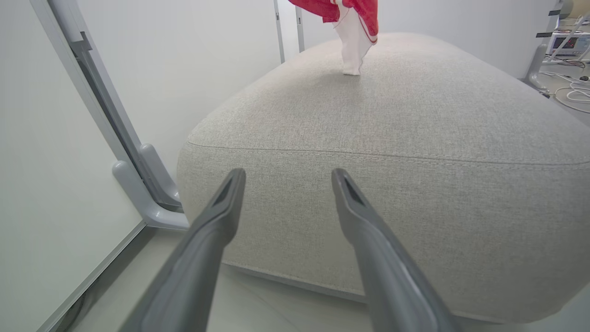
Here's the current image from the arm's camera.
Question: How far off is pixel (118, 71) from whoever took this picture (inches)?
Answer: Looks like 19.1 in.

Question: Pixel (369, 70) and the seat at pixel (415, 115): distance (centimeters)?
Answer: About 16.6 cm.

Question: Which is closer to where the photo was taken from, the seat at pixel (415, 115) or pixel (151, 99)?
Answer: The seat at pixel (415, 115) is closer.

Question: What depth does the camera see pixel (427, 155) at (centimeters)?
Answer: Close to 22.4 cm.

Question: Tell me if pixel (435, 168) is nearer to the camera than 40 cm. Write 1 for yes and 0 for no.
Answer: 1

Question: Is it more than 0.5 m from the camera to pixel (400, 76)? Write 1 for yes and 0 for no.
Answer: 0

